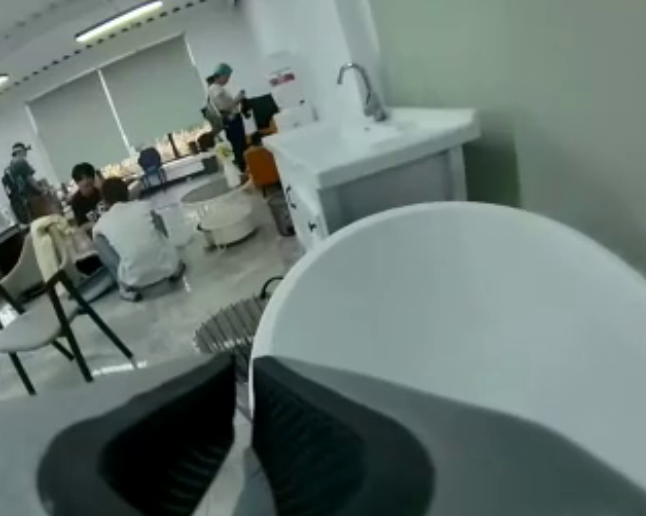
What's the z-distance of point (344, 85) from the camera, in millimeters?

Approx. 1629 millimeters.

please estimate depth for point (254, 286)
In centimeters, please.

Approx. 190.2 centimeters.

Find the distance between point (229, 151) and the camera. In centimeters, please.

Approx. 214.7 centimeters.

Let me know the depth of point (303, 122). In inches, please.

Approx. 96.5 inches.

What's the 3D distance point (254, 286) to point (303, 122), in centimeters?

Approx. 144.5 centimeters.

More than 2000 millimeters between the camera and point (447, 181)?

No.

